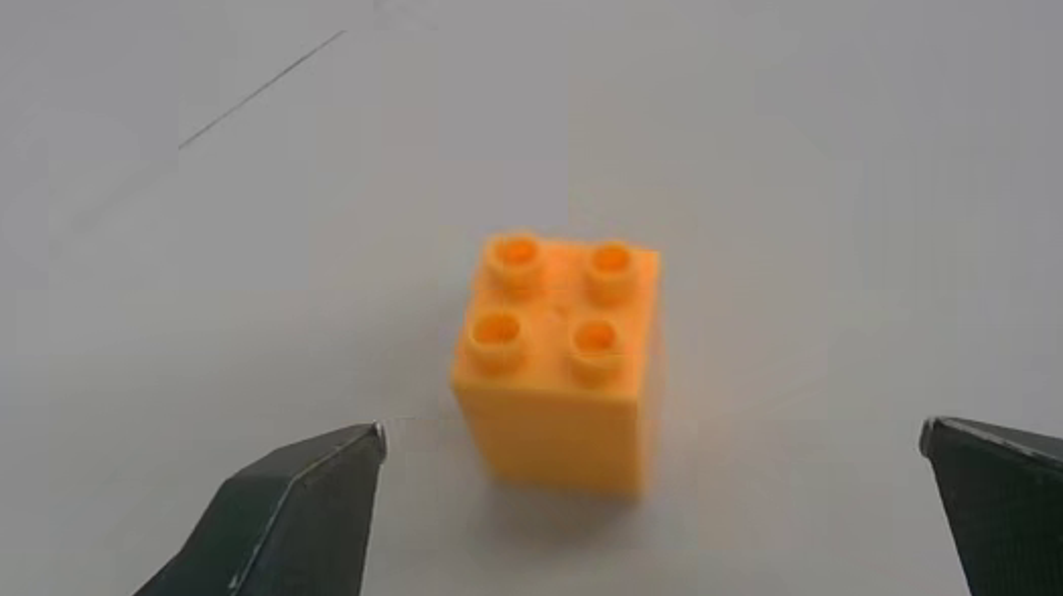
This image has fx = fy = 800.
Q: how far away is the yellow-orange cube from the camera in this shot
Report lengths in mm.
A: 121 millimetres
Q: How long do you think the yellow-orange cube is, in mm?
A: 43 millimetres
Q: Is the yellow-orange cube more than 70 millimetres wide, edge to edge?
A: No
